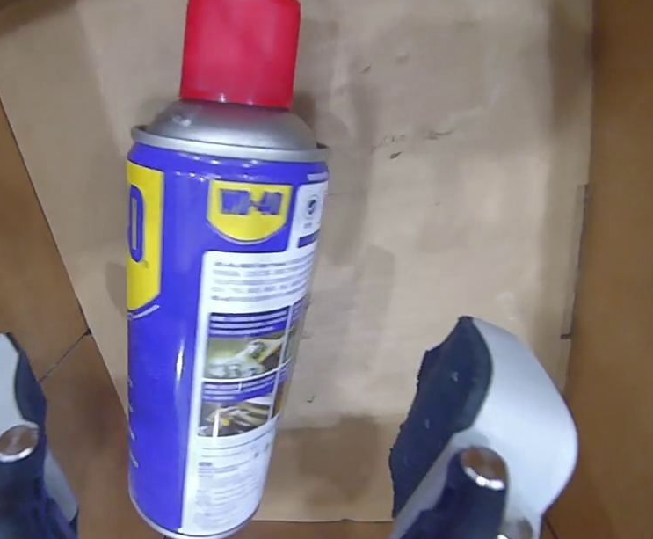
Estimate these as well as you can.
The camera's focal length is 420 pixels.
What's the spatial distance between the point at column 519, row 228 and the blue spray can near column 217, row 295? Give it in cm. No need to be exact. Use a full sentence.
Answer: The straight-line distance between the point at column 519, row 228 and the blue spray can near column 217, row 295 is 13 cm.
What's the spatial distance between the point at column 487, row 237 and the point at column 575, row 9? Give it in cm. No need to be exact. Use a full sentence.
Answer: The straight-line distance between the point at column 487, row 237 and the point at column 575, row 9 is 8 cm.
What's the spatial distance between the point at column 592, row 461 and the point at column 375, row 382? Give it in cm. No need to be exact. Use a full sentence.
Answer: The straight-line distance between the point at column 592, row 461 and the point at column 375, row 382 is 10 cm.
